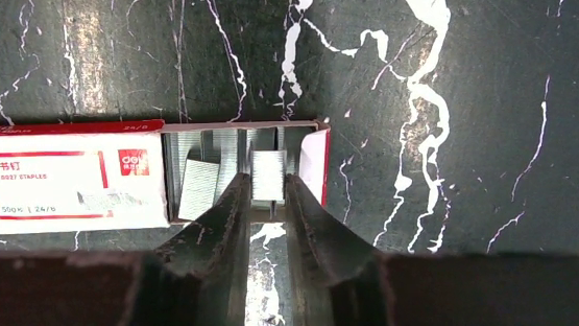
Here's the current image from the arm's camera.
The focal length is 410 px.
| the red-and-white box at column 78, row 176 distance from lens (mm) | 143 |
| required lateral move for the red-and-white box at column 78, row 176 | left |
